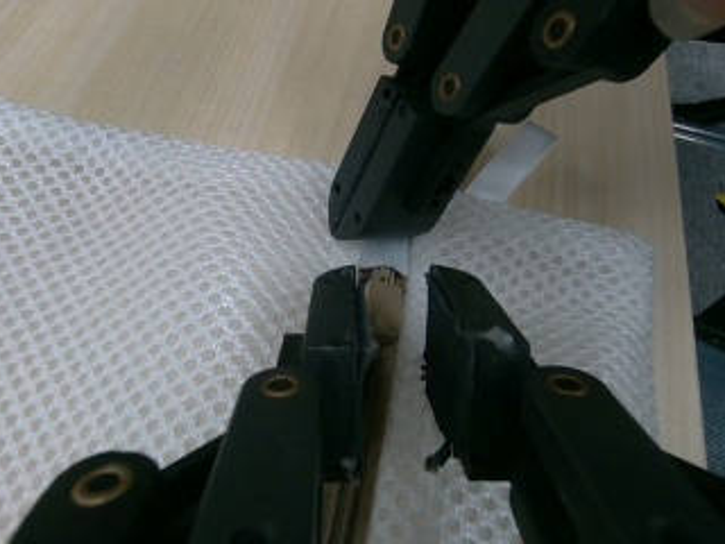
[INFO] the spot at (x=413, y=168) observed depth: 10.7 centimeters
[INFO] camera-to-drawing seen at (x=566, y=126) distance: not in frame
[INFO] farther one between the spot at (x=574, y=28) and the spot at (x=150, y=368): the spot at (x=150, y=368)
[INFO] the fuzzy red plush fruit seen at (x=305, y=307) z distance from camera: no fuzzy red plush fruit in this image
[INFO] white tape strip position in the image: (x=517, y=159)
